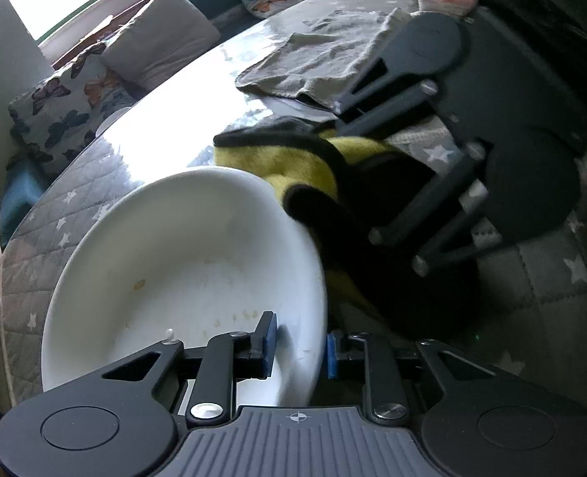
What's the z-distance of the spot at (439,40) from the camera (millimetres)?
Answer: 115 millimetres
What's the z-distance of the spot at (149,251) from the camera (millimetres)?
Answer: 201 millimetres
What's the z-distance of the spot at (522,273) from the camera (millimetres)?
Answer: 150 millimetres
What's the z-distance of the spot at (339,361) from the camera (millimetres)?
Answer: 94 millimetres
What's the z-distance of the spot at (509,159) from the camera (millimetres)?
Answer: 97 millimetres
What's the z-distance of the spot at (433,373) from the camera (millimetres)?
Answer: 74 millimetres
